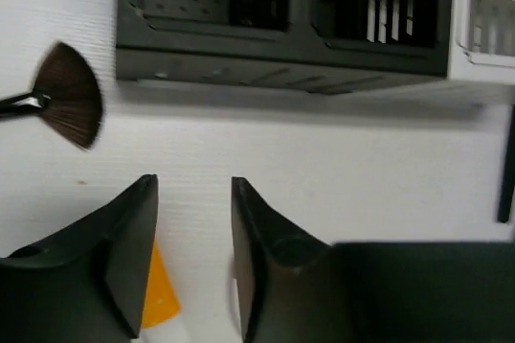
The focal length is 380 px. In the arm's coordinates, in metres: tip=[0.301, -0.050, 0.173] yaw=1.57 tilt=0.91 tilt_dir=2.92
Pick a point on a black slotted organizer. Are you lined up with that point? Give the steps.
Black slotted organizer: at (312, 0)
Going straight down, the gripper lands at: (147, 162)
Offset right in the image ~ 0.069 m
Offset up in the image ~ 0.089 m
Image right, in the arm's axes = (cos(yaw), sin(yaw)) = (cos(1.57), sin(1.57)) = (0.001, 1.000)
Image up, in the arm's axes = (-sin(yaw), cos(yaw)) = (-1.000, 0.001)
Move = offset right * image right + offset up * image up = 0.069 * (0.001, 1.000) + 0.089 * (-1.000, 0.001) = (-0.089, 0.069) m
Target = tip + move = (0.301, -0.050) + (-0.089, 0.069) = (0.212, 0.019) m
Length of the move = sqrt((-0.089)**2 + 0.069**2) = 0.113 m
Lined up (within 0.02 m)? 0.113 >= 0.02, so no
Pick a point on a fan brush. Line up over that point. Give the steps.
Fan brush: at (65, 98)
Going straight down, the gripper lands at: (147, 162)
Offset right in the image ~ -0.062 m
Offset up in the image ~ 0.049 m
Image right, in the arm's axes = (cos(yaw), sin(yaw)) = (cos(1.57), sin(1.57)) = (0.001, 1.000)
Image up, in the arm's axes = (-sin(yaw), cos(yaw)) = (-1.000, 0.001)
Move = offset right * image right + offset up * image up = -0.062 * (0.001, 1.000) + 0.049 * (-1.000, 0.001) = (-0.049, -0.062) m
Target = tip + move = (0.301, -0.050) + (-0.049, -0.062) = (0.252, -0.112) m
Length of the move = sqrt((-0.049)**2 + (-0.062)**2) = 0.079 m
Lined up before moving (within 0.02 m)? 0.079 >= 0.02, so no
